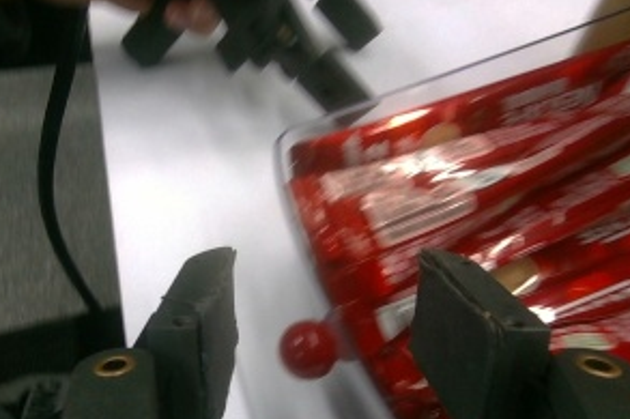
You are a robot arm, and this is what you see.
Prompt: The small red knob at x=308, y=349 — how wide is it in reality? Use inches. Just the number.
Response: 0.6

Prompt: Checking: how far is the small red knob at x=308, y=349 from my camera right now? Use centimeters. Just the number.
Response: 13.0

